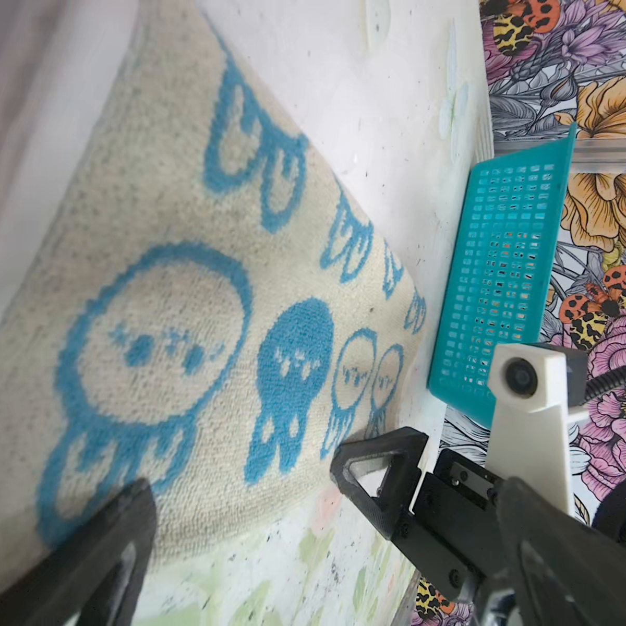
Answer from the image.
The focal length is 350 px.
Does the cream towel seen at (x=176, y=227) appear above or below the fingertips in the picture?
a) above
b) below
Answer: a) above
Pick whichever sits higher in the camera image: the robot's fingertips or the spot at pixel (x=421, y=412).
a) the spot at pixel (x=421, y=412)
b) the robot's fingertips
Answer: a) the spot at pixel (x=421, y=412)
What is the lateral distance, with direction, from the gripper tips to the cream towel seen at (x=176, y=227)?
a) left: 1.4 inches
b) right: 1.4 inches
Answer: a) left: 1.4 inches
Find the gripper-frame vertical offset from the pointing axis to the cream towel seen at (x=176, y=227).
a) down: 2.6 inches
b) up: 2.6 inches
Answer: b) up: 2.6 inches
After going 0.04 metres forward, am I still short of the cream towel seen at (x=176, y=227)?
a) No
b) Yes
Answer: a) No
